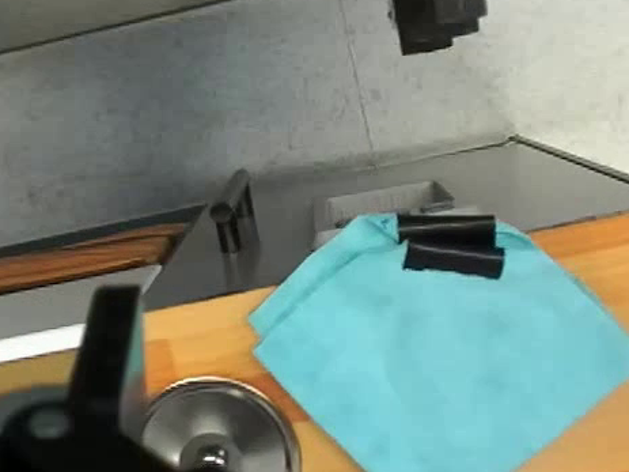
<question>Quick check: width of the teal cloth? Tell me briefly.</question>
<answer>That'd be about 5.8 inches.</answer>
